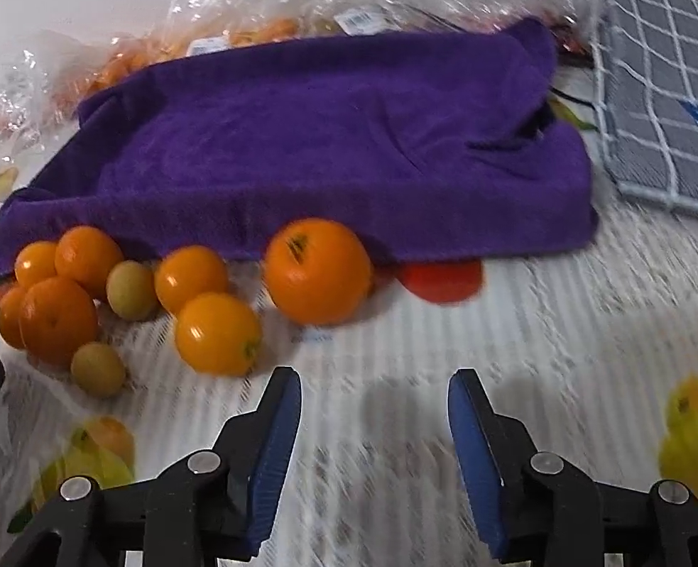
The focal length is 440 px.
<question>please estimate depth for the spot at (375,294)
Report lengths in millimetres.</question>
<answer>It's 190 mm away.</answer>
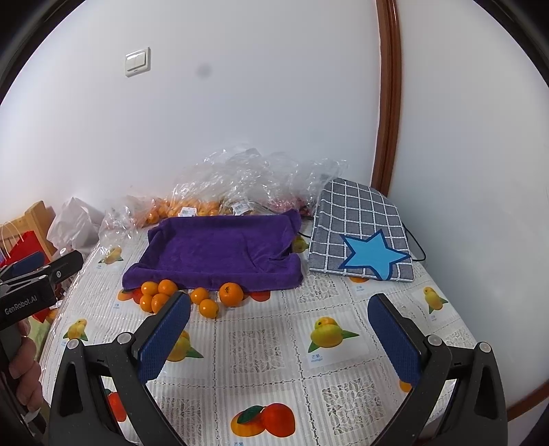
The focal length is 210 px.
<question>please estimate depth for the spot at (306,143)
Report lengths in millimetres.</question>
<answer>It's 638 mm away.</answer>
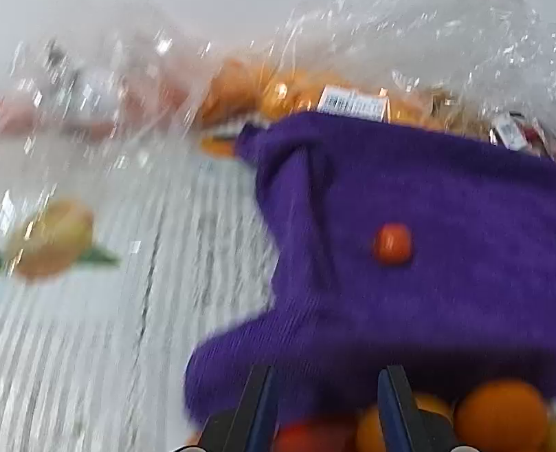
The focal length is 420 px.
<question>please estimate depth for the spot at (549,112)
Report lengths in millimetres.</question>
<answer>It's 364 mm away.</answer>
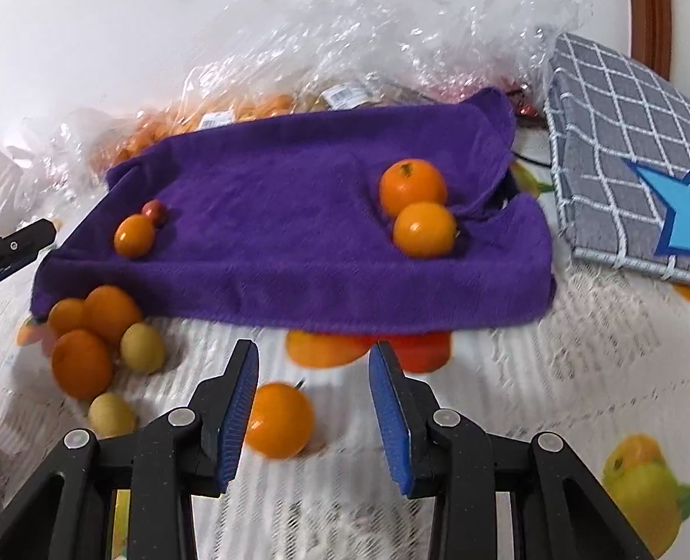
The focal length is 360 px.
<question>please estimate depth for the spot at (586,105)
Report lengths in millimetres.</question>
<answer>It's 236 mm away.</answer>
